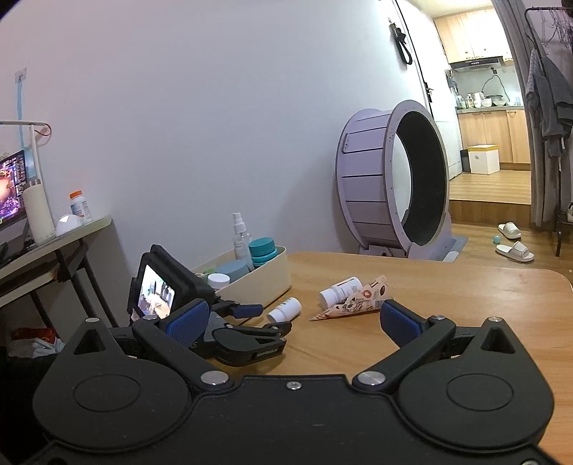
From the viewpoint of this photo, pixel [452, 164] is 251 centimeters away.
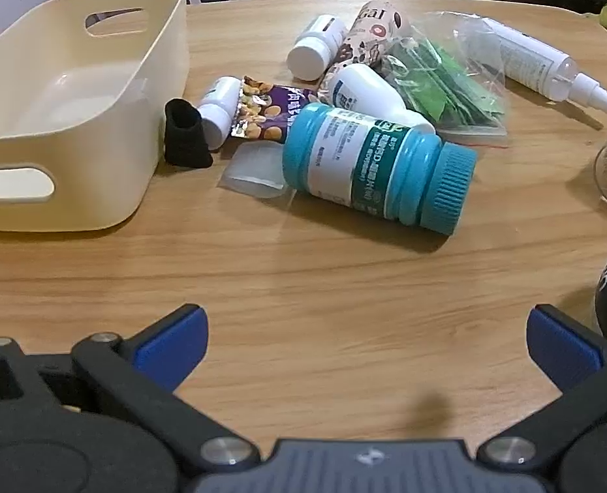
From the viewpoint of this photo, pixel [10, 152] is 20 centimeters away.
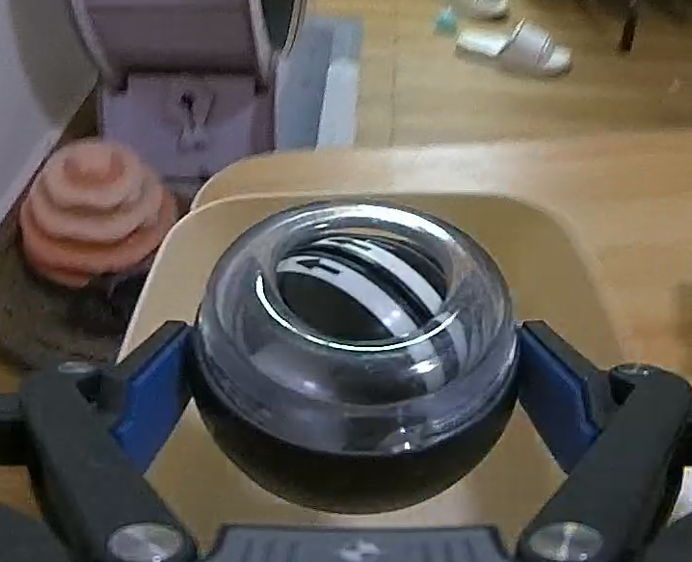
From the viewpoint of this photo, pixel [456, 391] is 12 centimeters away.
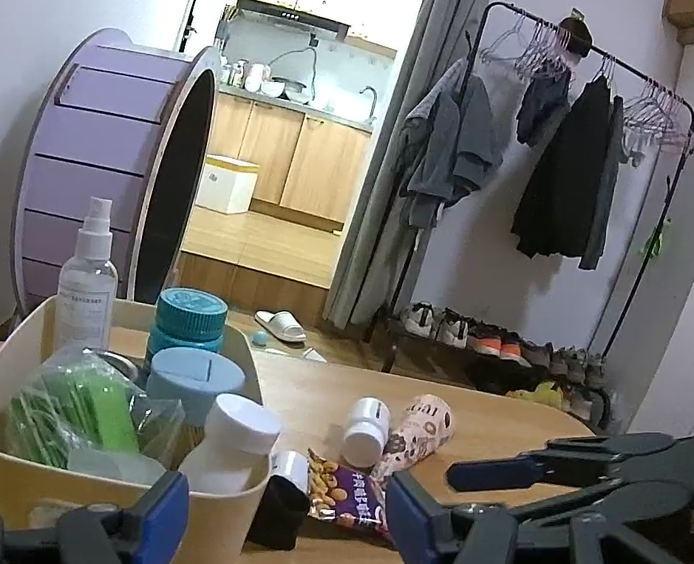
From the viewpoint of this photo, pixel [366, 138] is 356 centimeters away.
